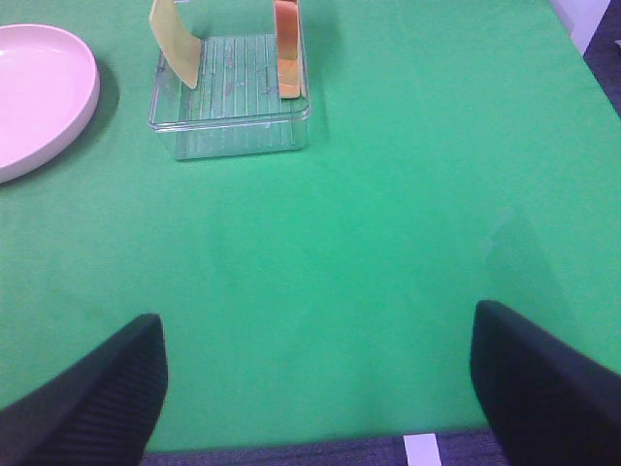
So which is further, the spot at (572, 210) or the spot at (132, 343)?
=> spot at (572, 210)
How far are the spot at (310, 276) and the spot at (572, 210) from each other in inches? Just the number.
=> 8.4
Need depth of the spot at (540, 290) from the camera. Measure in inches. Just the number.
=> 13.8
